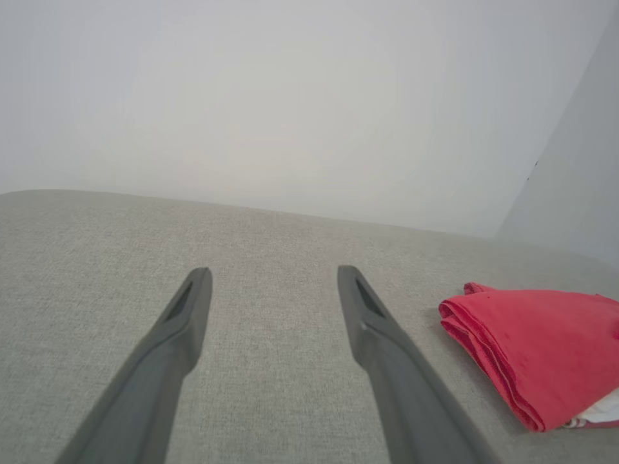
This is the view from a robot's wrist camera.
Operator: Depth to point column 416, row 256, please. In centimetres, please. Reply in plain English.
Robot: Looks like 43.1 centimetres.
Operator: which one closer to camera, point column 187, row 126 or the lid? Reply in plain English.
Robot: The camera can't see the lid from here.
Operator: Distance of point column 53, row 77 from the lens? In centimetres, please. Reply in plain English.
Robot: It's 47.6 centimetres away.
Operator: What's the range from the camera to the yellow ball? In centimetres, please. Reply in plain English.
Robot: I can't tell, because I don't see any yellow ball.
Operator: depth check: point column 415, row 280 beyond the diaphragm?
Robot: No diaphragm in view, so I can't say.
